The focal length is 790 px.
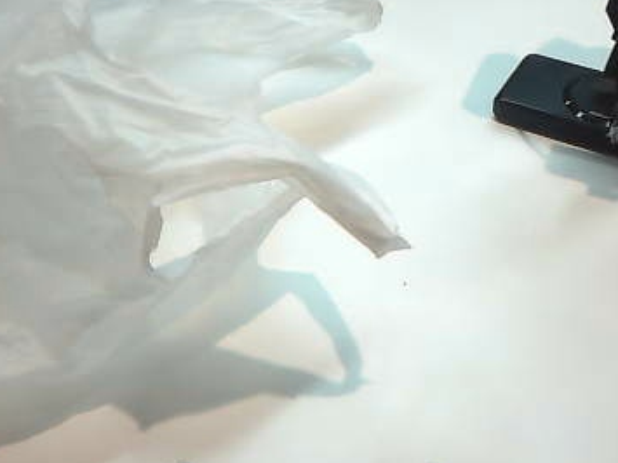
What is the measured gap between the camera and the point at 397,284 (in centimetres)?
43.2

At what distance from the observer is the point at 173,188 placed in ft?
0.91

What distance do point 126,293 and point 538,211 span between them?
25.3 cm

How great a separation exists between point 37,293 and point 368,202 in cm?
14.6

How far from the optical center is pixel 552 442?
1.176ft

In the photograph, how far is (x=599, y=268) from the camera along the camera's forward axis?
42.8 cm

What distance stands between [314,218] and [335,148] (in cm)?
6.7

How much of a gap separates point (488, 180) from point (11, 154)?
28.4cm

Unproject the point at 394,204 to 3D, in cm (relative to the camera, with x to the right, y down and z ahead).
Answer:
(5.2, -1.6, 47.7)

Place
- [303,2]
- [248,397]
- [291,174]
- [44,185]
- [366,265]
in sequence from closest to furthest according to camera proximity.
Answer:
[291,174], [44,185], [248,397], [366,265], [303,2]

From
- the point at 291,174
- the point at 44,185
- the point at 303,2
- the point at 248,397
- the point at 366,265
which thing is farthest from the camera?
the point at 303,2

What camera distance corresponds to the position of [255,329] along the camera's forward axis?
0.42 metres

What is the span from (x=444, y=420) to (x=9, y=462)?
19.7 cm

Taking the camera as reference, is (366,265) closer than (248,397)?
No

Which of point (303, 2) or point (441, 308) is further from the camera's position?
point (303, 2)

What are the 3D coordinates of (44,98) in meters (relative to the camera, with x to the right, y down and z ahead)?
(-0.094, -0.048, 0.291)

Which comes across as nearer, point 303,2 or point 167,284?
point 167,284

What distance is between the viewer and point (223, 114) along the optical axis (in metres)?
0.29

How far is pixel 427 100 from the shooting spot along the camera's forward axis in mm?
551

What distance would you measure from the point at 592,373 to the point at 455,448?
0.08m

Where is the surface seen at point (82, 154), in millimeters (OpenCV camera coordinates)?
(-79, -28, 287)

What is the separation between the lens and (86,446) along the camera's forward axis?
37.9cm

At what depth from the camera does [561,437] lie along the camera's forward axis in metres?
0.36
